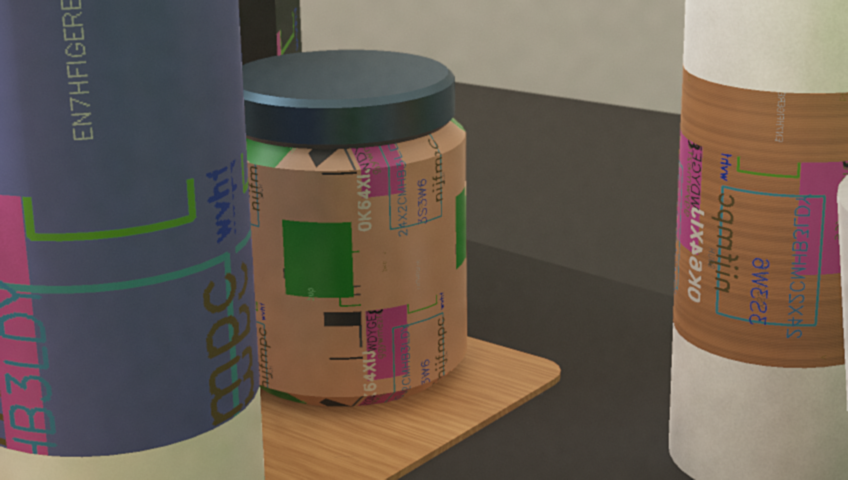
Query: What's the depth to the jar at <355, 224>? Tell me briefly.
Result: It's roughly 460mm from the lens.
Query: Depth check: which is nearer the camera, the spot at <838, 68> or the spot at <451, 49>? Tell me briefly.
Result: Looks like the spot at <838, 68>.
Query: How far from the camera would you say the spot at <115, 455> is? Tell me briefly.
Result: The depth is 369mm.
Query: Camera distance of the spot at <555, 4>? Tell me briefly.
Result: The spot at <555, 4> sits about 3666mm away.
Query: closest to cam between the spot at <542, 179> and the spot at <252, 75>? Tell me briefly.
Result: It's the spot at <252, 75>.
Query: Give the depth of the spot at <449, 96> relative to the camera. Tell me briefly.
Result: About 475mm from the camera.
